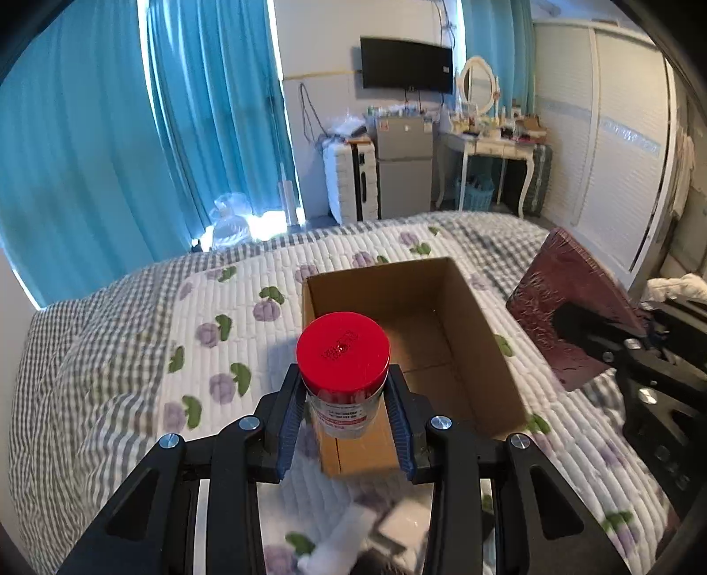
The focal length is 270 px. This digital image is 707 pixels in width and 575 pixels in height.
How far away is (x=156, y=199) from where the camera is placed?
4.430 ft

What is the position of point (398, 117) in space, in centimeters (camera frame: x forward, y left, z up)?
(140.7, -34.7, 116.1)

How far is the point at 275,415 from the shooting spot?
80mm

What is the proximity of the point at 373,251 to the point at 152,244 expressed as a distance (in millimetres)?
1451

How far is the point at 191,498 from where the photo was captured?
5.1 cm

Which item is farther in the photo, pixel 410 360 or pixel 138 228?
pixel 138 228

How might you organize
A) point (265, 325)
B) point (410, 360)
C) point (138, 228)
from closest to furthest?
point (410, 360), point (265, 325), point (138, 228)

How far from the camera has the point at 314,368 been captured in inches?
3.70

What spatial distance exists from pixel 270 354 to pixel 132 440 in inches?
9.13

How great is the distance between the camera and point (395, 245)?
50.2cm

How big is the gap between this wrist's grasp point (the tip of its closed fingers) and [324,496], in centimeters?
22.4

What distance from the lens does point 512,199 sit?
1950 mm

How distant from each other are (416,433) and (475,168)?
237.6 centimetres

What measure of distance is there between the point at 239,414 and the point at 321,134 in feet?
6.399

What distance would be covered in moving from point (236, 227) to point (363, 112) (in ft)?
4.047

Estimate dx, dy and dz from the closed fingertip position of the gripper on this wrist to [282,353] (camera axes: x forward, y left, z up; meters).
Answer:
(0.242, 0.086, -0.037)

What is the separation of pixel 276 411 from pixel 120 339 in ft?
1.422

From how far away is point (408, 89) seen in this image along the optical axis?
1.509 m

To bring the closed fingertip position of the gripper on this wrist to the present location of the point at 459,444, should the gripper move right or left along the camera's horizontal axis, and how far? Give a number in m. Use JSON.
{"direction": "right", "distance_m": 0.032}

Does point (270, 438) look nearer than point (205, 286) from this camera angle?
Yes

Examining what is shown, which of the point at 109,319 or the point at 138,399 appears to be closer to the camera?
the point at 138,399

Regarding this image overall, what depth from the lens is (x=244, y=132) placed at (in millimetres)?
1591

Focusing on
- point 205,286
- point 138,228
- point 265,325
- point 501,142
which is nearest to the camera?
point 265,325

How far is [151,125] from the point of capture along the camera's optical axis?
1190 millimetres

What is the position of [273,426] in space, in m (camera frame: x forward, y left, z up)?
(0.075, 0.021, -0.038)

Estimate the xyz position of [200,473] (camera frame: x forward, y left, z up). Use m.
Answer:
(0.058, 0.041, -0.049)

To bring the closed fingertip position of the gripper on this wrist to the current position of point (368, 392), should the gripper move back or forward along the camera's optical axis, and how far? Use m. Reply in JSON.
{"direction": "back", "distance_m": 0.038}
